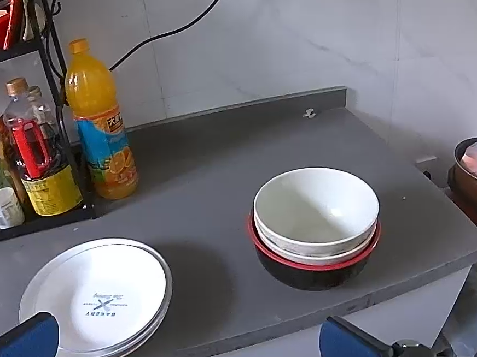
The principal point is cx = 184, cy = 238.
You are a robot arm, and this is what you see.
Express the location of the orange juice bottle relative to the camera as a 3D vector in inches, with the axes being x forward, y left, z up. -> (24.0, 6.0, 7.4)
